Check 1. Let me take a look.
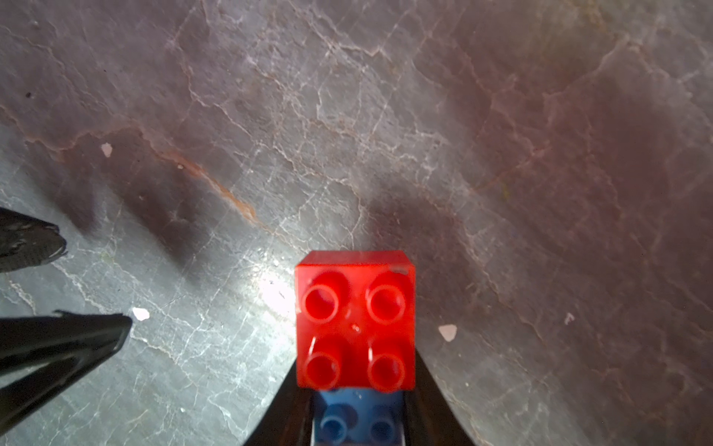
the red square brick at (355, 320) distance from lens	7 cm
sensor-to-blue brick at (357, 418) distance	7 cm
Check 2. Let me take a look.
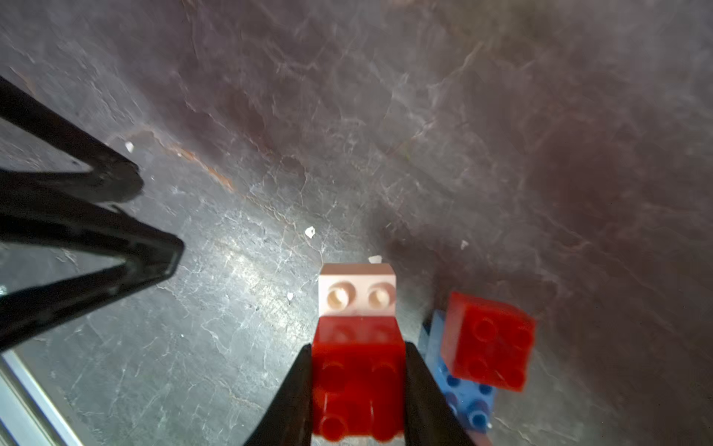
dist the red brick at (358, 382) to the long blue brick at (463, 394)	8 cm
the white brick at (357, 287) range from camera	10 cm
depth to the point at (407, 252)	17 cm
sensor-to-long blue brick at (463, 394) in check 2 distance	13 cm
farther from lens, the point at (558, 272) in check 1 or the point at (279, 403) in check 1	The point at (558, 272) in check 1
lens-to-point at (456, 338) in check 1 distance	13 cm
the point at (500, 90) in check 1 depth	12 cm
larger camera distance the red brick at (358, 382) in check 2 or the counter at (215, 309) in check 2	The counter
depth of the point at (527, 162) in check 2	16 cm
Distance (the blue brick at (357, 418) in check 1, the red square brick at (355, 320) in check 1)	3 cm
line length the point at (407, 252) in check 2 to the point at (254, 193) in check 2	11 cm
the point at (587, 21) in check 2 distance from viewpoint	16 cm
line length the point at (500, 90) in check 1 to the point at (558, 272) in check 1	9 cm
